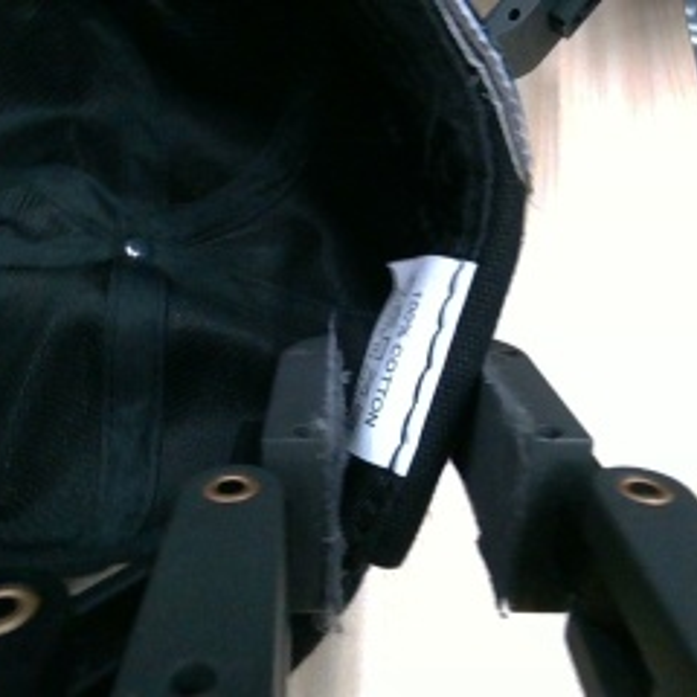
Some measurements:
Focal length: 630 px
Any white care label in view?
yes
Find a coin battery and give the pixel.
coin battery not visible
